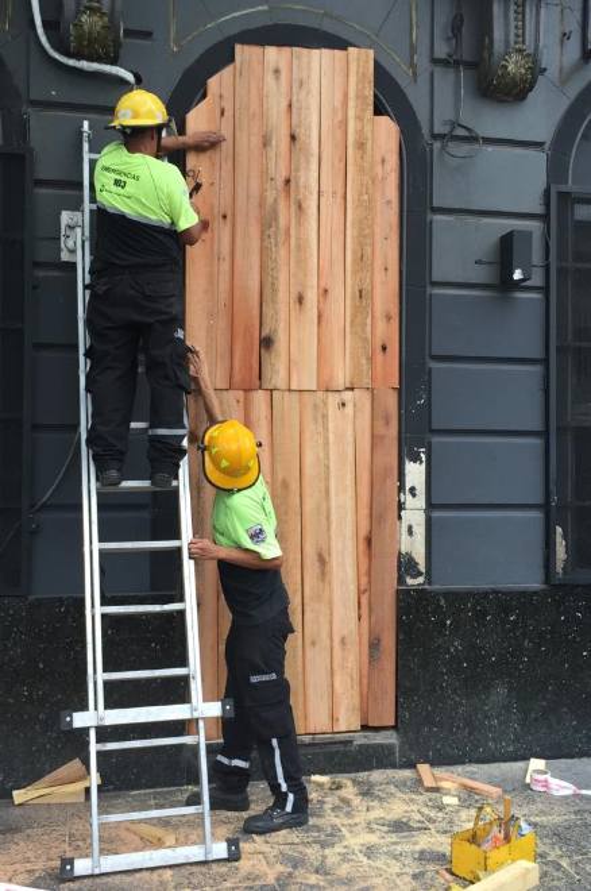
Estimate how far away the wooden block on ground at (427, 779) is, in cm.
534.4
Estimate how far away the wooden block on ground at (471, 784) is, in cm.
530.5
